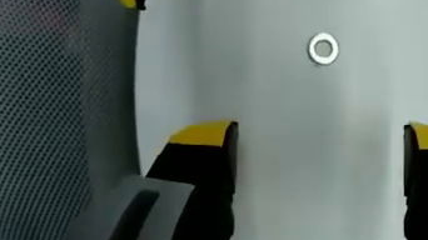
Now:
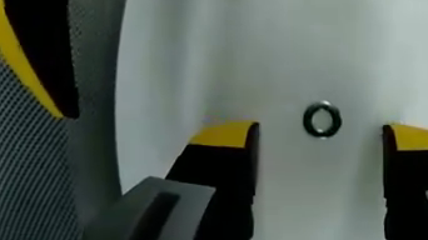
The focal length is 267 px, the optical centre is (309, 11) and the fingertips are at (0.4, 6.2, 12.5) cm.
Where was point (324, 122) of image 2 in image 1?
[324, 49]
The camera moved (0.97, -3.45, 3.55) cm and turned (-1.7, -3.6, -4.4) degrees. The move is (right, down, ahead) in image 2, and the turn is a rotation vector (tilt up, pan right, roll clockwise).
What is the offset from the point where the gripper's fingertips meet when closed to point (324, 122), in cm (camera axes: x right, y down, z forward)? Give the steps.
In image 1: (324, 49)
Lens distortion: too large to triangulate
Estimated depth ≈ 12.5 cm
Right of the camera ≈ 0.7 cm
Down from the camera ≈ 5.6 cm
From the fingertips = (right, down, depth) − fingertips = (0.7, 5.6, 12.5) − (0.4, 6.2, 12.5) = (0.3, -0.6, 0.0) cm
Between the fingers? yes
